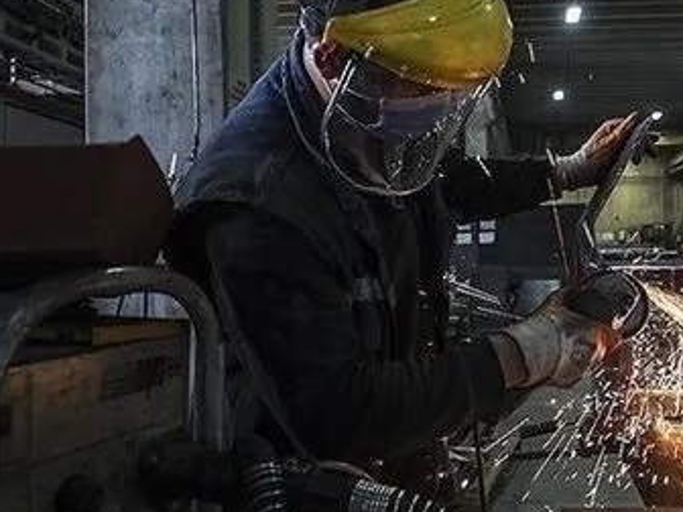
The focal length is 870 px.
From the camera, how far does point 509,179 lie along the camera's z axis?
2367 mm

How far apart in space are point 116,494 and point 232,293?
0.43m

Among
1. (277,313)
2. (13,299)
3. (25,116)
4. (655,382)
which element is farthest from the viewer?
(25,116)

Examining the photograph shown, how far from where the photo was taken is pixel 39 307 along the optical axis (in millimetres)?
934

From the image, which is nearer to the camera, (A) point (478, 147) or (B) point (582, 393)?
(B) point (582, 393)

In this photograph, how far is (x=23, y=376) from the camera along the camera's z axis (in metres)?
0.92

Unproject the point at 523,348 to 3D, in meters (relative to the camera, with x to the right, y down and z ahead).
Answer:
(0.33, 0.17, 1.55)

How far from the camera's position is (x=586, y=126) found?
22.0 meters

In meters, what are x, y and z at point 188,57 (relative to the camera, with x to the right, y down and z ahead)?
(-0.57, -0.76, 3.56)

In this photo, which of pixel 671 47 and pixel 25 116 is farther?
pixel 671 47

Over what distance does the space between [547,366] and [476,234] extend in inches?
194

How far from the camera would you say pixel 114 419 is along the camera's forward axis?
1060 mm

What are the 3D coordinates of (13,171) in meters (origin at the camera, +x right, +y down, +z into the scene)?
(-0.35, -0.09, 1.05)

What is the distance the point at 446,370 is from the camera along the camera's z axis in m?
1.49

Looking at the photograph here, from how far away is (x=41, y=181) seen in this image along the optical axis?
1048 millimetres

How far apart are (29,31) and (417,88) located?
5.86 metres

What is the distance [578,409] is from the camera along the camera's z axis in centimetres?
612

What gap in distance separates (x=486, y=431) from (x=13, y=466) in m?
2.76

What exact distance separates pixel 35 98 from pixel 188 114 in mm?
3227

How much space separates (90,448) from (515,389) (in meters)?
0.80

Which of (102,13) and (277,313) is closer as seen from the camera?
(277,313)

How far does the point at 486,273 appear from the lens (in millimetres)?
6128

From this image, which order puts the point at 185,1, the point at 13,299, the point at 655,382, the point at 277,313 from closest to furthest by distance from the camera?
the point at 13,299 < the point at 277,313 < the point at 655,382 < the point at 185,1
